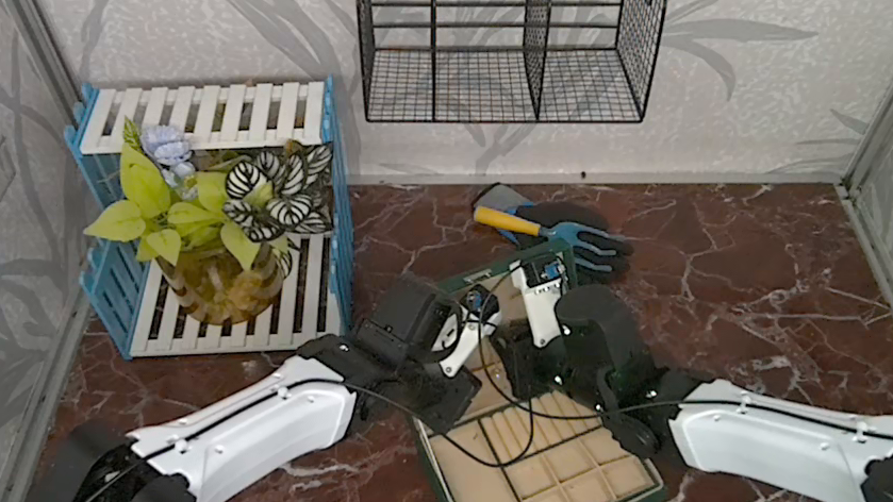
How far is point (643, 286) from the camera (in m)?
1.11
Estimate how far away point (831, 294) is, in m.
1.09
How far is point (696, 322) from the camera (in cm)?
107.1
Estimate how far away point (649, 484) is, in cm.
86.2
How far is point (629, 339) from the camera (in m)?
0.69
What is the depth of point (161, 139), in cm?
87.6
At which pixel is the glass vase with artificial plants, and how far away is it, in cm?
(219, 229), 85.1 cm
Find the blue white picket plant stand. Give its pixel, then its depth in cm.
(132, 296), 105.8 cm
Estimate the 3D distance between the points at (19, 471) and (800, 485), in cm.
88.9
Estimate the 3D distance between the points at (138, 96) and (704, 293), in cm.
78.7
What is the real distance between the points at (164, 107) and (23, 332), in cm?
37.5
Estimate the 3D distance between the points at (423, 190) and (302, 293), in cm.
26.3
